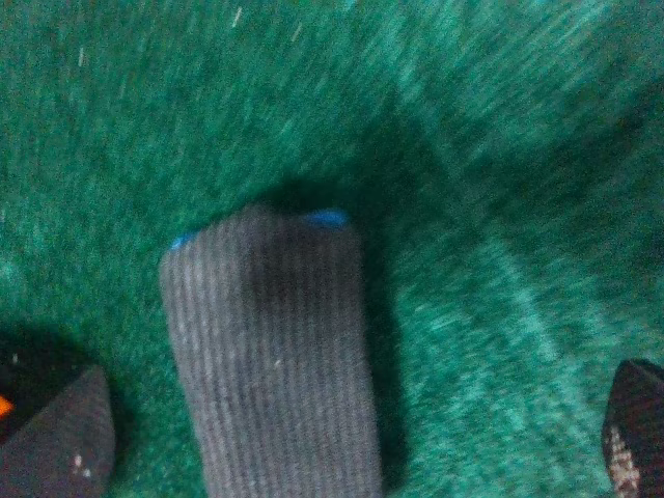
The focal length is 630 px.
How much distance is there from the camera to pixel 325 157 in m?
0.192

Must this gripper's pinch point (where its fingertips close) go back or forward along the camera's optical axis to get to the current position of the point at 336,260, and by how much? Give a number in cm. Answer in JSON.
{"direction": "forward", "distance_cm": 6.7}

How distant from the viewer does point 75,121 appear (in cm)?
17.9

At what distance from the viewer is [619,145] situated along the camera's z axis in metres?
0.203

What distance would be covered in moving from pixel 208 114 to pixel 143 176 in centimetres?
2.7

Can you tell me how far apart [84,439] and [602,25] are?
0.178 meters

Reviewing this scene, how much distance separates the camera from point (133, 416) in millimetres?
214

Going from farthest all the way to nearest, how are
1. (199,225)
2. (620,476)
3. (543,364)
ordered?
(543,364) → (199,225) → (620,476)

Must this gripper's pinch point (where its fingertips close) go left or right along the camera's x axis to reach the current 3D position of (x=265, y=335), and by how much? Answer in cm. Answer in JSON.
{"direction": "left", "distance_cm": 2.5}

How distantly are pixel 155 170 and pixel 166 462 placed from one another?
0.339 ft

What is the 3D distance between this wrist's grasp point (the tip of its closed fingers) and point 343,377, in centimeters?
8.1

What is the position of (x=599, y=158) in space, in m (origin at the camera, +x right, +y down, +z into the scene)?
(0.084, -0.030, 0.203)

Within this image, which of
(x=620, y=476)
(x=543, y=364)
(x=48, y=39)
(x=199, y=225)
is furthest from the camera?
(x=543, y=364)

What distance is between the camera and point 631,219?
212mm

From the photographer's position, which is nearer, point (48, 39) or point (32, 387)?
point (48, 39)

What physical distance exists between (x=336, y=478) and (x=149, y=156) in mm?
121

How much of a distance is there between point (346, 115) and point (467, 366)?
99 millimetres

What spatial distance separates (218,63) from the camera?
0.180 metres

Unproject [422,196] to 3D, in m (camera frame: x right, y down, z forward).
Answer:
(0.027, -0.018, 0.200)

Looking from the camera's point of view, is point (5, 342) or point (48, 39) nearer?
point (48, 39)

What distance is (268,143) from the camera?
0.619 feet

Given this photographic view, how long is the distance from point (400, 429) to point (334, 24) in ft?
0.459

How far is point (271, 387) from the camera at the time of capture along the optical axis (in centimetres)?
19.6

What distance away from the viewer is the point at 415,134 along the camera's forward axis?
0.634ft

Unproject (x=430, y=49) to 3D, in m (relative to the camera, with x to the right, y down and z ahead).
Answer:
(0.027, -0.060, 0.186)

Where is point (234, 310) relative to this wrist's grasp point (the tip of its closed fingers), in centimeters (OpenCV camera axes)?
(-3.4, -1.3, 6.2)

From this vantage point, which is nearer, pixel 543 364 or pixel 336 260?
pixel 336 260
